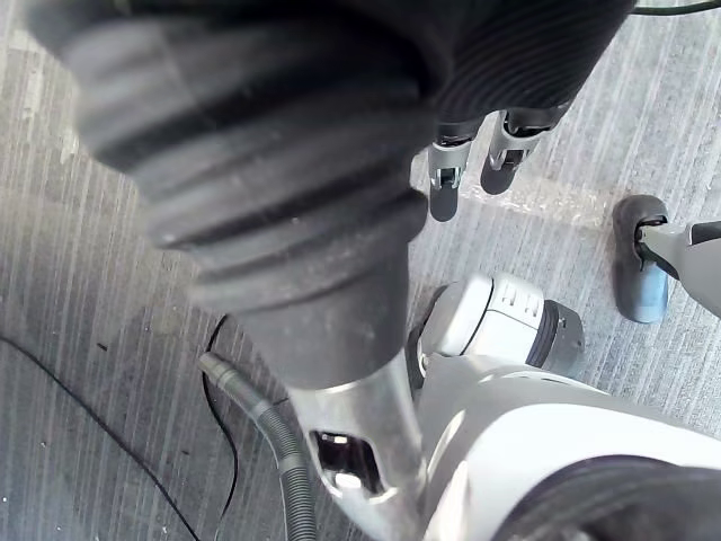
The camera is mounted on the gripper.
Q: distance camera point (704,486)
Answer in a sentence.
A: Looking through the camera, point (704,486) is about 6.4 centimeters away.
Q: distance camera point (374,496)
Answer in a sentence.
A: Looking through the camera, point (374,496) is about 7.7 centimeters away.
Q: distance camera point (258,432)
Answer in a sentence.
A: Looking through the camera, point (258,432) is about 65.5 centimeters away.
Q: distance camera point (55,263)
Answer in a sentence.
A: Looking through the camera, point (55,263) is about 66.5 centimeters away.
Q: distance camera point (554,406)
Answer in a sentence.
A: Looking through the camera, point (554,406) is about 10.3 centimeters away.
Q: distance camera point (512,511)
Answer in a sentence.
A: Looking through the camera, point (512,511) is about 7.7 centimeters away.
